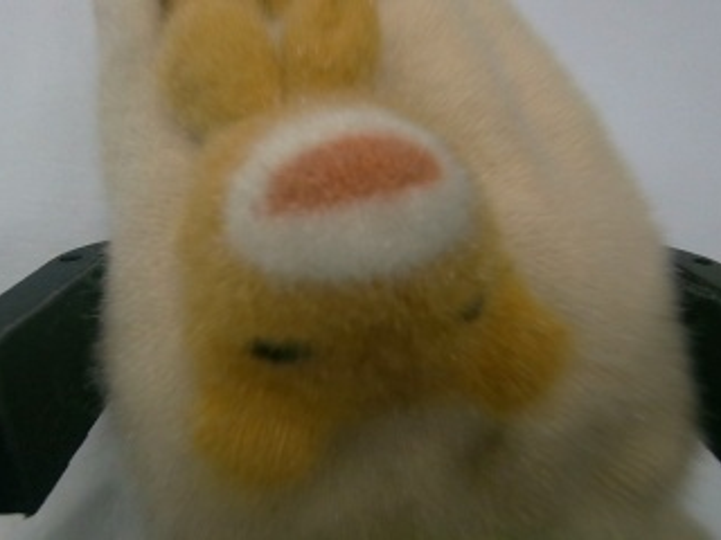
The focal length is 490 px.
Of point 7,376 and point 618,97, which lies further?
point 618,97

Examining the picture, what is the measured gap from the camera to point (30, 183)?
0.109 m

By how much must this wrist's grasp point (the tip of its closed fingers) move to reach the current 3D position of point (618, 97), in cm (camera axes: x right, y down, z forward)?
(5.9, -4.6, 1.4)

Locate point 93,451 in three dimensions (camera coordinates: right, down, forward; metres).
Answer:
(-0.047, 0.032, 0.084)

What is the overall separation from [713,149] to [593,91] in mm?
33

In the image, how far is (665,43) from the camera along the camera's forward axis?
0.131 meters

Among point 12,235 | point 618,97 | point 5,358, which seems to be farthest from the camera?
point 618,97

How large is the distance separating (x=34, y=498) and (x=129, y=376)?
0.023 meters

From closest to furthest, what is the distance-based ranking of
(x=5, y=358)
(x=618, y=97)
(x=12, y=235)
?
(x=5, y=358)
(x=12, y=235)
(x=618, y=97)

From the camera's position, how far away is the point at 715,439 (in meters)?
0.069

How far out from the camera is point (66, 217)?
0.352 ft

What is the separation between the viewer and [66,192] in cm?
10.9

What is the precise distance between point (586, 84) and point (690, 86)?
0.028m

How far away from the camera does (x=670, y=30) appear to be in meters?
0.132

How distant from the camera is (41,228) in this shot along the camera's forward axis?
106mm

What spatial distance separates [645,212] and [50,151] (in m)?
0.136

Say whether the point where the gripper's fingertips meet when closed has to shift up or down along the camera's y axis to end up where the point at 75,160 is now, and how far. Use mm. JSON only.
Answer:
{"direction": "up", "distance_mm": 27}

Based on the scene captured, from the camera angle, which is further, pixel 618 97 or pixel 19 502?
pixel 618 97

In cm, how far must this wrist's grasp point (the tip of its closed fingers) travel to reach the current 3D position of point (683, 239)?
7.0

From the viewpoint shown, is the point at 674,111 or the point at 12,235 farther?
the point at 674,111

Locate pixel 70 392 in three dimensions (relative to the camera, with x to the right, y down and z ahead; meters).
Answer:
(-0.041, 0.017, 0.067)

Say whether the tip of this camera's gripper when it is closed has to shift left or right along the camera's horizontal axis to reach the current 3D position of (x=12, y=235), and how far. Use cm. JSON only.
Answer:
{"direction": "left", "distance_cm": 8.4}

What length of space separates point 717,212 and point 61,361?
140 millimetres

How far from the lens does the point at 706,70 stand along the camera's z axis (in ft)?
0.425

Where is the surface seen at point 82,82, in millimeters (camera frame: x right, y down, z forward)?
(-67, -45, 116)

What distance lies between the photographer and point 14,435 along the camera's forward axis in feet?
0.187

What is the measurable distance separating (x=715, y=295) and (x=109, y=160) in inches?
4.44
